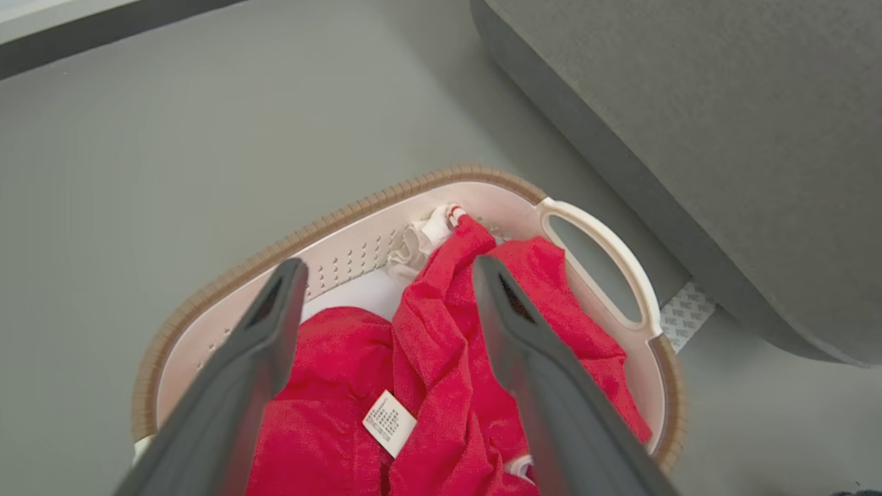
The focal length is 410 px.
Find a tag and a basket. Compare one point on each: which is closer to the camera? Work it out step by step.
Tag: at (391, 422), depth ~ 26.8 cm
Basket: at (345, 244), depth ~ 30.6 cm
Comparison: 26.8 < 30.6
Closer to the camera: tag
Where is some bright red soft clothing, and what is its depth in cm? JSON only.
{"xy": [326, 476], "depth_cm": 24.1}
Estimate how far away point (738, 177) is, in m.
0.317
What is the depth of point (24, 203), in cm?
39.0
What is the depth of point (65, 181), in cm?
40.5
